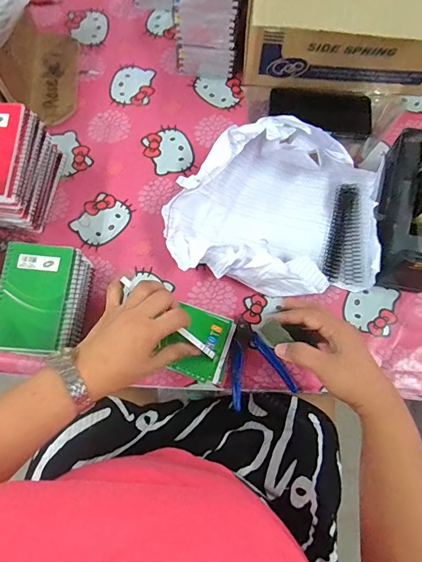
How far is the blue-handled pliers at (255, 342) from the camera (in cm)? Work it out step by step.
Edges: (240, 319), (239, 411)
Actual size parallel to the image plane ≈ 12.2 cm
Size in the image = √((240 − 239)² + (411 − 319)²) = 92 px
Focal length ≈ 400 px
Depth = focal length × actual size / size in the image = 400 × 12.2 / 92 = 53.0 cm
